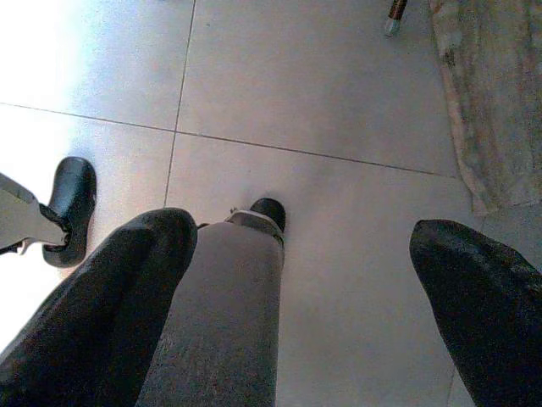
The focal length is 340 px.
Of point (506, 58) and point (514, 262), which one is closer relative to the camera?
point (514, 262)

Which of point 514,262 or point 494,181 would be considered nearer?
point 514,262

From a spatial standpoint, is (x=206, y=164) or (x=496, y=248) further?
(x=206, y=164)

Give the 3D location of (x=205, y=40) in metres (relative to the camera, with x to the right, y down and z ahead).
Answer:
(-0.109, -0.263, 0.567)

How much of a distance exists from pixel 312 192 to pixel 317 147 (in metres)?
0.075

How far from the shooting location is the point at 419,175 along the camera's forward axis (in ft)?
1.904

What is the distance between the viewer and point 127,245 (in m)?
0.072

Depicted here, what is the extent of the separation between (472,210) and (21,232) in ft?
2.192

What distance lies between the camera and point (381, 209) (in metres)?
0.583

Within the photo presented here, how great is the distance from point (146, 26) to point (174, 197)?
0.935 feet

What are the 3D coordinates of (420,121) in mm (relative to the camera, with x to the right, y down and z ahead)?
(253, -131, 579)

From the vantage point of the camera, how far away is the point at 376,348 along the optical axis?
0.598m

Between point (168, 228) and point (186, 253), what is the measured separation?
0.044 feet

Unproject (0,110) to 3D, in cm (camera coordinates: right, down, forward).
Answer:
(-45.7, -15.0, 57.8)

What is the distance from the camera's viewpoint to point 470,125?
580mm

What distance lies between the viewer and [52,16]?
1.842 ft

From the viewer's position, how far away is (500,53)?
56.7 cm

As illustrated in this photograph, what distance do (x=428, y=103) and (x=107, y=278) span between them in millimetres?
619

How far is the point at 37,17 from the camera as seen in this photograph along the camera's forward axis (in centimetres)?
56.1

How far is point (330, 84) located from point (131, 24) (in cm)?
34.4

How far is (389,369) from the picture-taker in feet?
1.975
